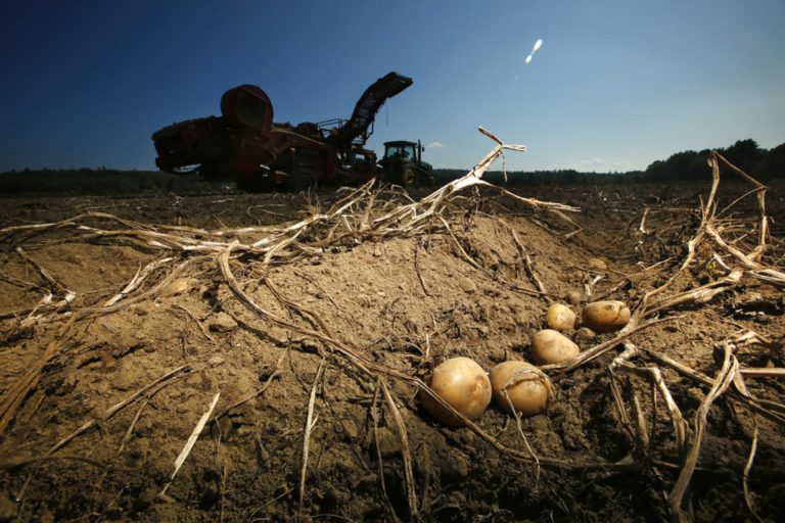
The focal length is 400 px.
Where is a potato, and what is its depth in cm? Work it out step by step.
Pixel: (458, 390)
Opposite edges: (431, 415), (481, 368)
Span in pixels = sqrt((481 - 431)**2 + (415 - 368)**2) = 69 px
Real span ~ 7.1 cm
Distance = focal length * real span / span in pixels = 400 * 7.1 / 69 = 41.2 cm
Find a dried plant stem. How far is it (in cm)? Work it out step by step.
Pixel: (308, 437)
Opposite edges: (297, 511), (322, 360)
Span in pixels = sqrt((322 - 297)**2 + (511 - 360)**2) = 153 px
Real span ~ 14.8 cm
Distance = focal length * real span / span in pixels = 400 * 14.8 / 153 = 38.7 cm
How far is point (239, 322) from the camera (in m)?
0.443
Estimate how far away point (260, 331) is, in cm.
44.0
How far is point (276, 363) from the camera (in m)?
0.421
